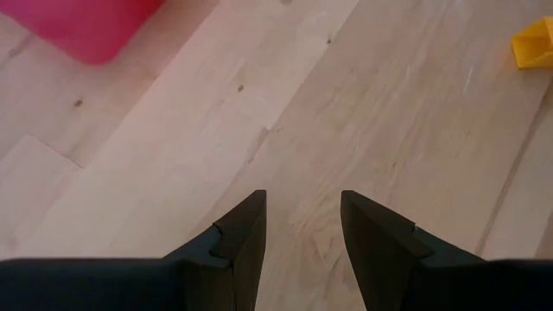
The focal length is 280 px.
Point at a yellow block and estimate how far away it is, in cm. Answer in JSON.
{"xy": [532, 41], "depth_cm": 24.9}
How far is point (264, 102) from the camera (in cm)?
22.2
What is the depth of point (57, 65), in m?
0.208
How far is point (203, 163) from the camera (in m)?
0.209
